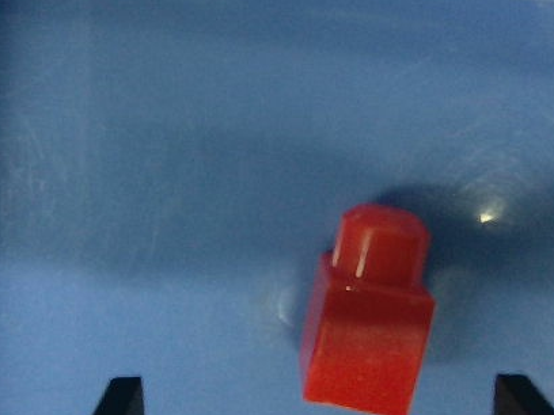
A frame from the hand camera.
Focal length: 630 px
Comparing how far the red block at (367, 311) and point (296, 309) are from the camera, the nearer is the red block at (367, 311).
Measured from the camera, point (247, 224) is 21.2 cm away.
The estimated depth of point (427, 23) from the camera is 19.5 cm.
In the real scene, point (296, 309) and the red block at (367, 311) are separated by 4.1 cm, point to point.
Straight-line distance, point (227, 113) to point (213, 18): 3.1 cm.
